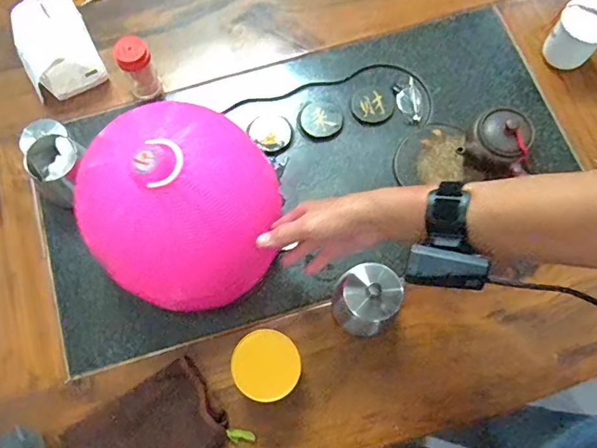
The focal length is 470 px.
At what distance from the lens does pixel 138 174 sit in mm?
487

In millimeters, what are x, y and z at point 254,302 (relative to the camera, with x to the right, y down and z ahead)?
(-63, 111, 643)

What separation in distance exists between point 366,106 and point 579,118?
1.050 ft

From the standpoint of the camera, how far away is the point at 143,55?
675mm

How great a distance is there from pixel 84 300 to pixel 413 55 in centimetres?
63.2

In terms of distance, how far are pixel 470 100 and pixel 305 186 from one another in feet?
0.951

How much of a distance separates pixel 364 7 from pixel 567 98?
0.353m

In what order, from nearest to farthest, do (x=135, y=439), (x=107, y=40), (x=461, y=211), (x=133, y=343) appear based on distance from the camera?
(x=461, y=211) → (x=135, y=439) → (x=133, y=343) → (x=107, y=40)

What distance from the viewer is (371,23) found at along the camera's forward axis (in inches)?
31.32

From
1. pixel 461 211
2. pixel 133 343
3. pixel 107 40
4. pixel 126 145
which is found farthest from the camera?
pixel 107 40

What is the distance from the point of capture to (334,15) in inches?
31.64

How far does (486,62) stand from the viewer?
77.1 cm

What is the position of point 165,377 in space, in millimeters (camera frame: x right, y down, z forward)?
(-176, 203, 594)

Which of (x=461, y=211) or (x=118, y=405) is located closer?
(x=461, y=211)

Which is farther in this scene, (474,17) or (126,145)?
(474,17)

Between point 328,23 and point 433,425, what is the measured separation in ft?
2.090

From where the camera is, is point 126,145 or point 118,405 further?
point 118,405

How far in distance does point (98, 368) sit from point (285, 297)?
0.272 meters

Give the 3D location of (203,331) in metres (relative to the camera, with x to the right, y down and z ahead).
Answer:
(-0.133, 0.151, 0.635)

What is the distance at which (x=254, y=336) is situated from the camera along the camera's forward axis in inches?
21.62

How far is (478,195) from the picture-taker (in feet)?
1.383

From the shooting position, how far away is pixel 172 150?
1.634 ft

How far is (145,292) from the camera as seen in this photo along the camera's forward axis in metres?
0.573
